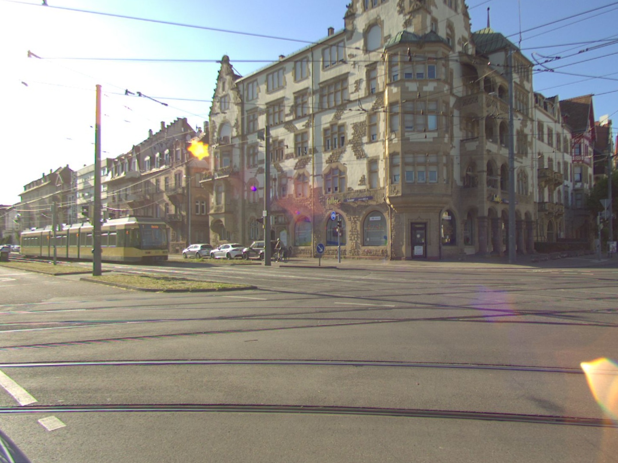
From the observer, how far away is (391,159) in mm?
30480

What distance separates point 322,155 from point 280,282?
23812 mm

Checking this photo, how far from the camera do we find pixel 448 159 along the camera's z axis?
3030cm

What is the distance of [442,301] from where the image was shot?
31.4ft

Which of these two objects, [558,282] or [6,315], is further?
[558,282]

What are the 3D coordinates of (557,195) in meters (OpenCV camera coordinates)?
(30.40, -4.22, 50.24)

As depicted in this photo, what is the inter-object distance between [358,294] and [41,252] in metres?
48.3

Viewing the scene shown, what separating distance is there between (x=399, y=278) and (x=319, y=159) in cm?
2308

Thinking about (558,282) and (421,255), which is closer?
(558,282)

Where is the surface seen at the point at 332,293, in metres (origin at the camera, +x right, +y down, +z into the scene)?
(0.66, 1.64, 11.68)

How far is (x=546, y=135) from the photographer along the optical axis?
4801cm

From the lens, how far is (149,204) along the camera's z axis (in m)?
63.5

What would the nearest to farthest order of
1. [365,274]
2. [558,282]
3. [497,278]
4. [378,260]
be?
[558,282]
[497,278]
[365,274]
[378,260]

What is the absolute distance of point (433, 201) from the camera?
29.9 m

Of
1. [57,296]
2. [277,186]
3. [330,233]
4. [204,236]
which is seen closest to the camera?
[57,296]

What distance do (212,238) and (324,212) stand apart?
60.7 feet

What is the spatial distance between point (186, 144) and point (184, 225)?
10.3m

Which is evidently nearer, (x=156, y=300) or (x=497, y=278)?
(x=156, y=300)

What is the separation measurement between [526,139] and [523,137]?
2.76 ft

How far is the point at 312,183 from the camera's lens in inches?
1498

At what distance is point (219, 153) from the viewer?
155 feet

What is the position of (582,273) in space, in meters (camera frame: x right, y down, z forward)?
(10.52, 1.59, 15.69)

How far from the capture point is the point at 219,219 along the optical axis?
49.0 m
